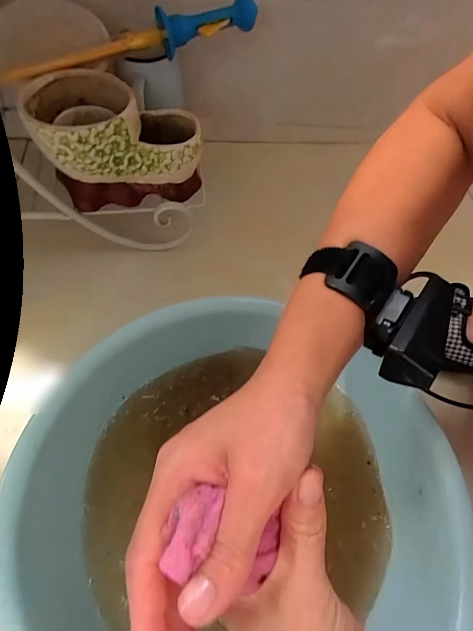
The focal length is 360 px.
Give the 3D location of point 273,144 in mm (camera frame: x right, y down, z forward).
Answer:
(72, -330, 687)

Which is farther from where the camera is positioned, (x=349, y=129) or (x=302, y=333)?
(x=349, y=129)

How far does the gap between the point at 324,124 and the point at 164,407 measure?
60.9cm

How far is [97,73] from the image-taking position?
403 mm

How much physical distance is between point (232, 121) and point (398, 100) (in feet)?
1.08

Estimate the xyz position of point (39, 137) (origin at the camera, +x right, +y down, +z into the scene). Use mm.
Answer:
(-204, -184, 367)

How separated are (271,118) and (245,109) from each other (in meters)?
0.05

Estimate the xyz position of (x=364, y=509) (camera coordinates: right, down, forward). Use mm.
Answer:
(124, 188, 344)

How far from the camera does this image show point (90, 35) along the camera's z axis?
47.2cm

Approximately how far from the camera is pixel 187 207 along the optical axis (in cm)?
47.9

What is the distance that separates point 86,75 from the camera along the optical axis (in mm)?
408

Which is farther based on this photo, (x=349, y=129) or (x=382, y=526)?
(x=349, y=129)

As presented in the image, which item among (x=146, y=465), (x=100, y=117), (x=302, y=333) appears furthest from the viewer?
(x=100, y=117)

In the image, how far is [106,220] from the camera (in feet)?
1.63

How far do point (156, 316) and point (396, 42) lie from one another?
0.65m

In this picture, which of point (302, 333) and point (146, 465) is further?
point (146, 465)

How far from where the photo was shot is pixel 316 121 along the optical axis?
678 mm

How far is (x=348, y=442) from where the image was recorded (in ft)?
1.23

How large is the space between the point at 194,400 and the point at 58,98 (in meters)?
0.39

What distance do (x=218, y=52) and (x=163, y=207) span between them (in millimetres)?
287

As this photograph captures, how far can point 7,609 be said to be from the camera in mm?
239

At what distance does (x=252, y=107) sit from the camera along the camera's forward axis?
2.088 feet

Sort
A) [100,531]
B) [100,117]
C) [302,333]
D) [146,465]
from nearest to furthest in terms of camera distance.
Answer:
1. [302,333]
2. [100,531]
3. [146,465]
4. [100,117]
